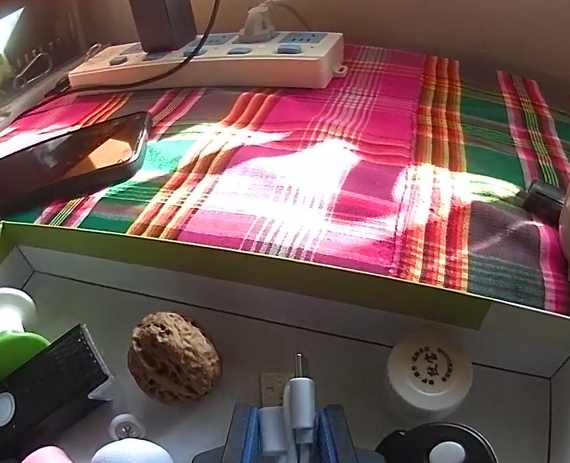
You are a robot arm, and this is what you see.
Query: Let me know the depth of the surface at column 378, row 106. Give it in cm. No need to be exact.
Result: Roughly 28 cm from the viewpoint.
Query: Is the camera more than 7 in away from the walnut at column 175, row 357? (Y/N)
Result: N
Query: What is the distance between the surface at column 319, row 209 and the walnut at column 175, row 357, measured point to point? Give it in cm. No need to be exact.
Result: approx 11 cm
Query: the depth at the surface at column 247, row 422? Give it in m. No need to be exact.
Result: Its depth is about 0.10 m.
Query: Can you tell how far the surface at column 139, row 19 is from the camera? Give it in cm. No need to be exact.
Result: Approximately 32 cm.
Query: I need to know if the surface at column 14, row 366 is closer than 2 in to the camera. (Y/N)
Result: N
